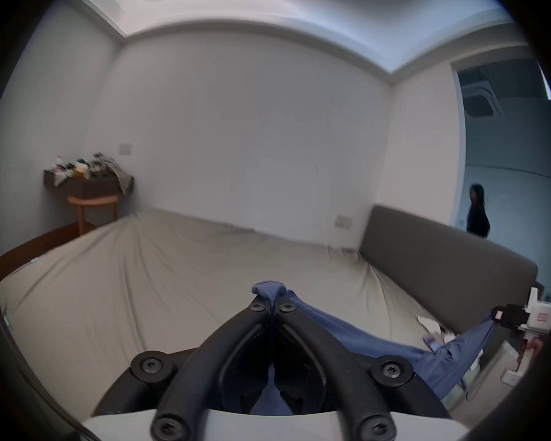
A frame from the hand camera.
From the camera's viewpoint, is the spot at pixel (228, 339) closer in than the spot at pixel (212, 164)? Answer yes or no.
Yes.

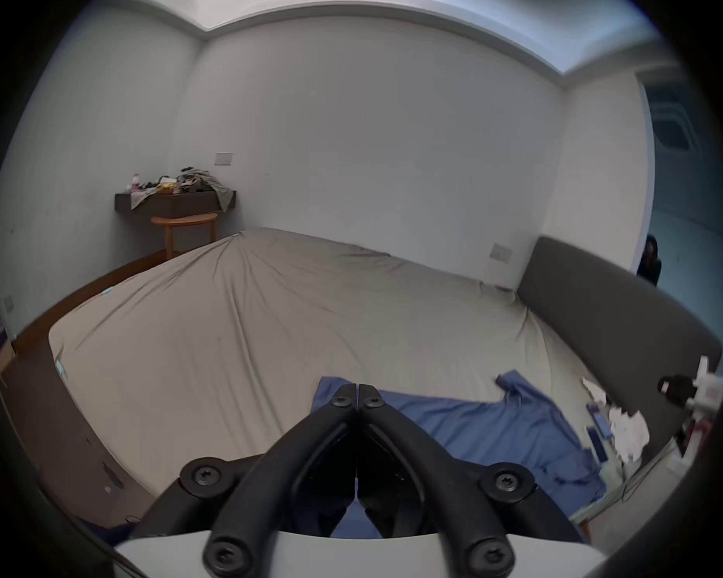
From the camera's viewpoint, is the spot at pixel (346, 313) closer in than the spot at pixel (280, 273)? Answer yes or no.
Yes.

